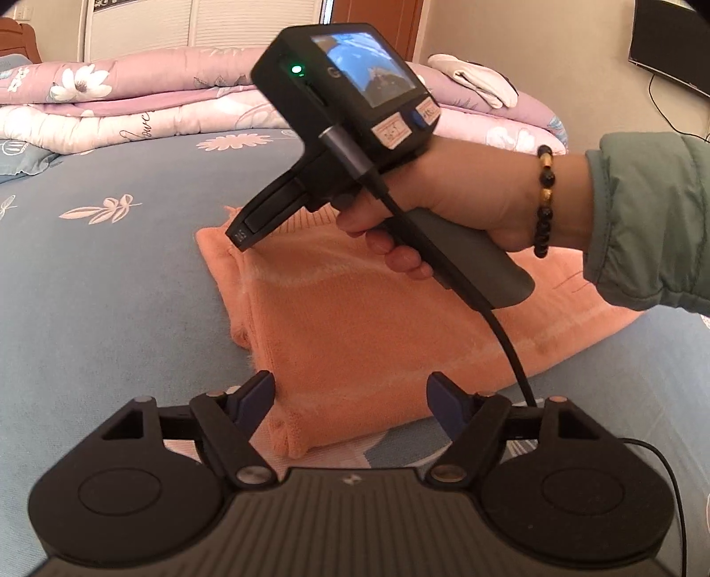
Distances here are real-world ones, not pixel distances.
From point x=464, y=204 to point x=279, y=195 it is 4 inches.
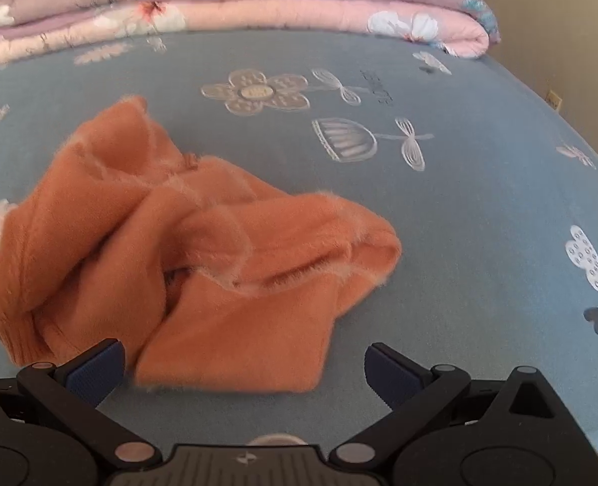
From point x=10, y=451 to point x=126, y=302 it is 7 inches.
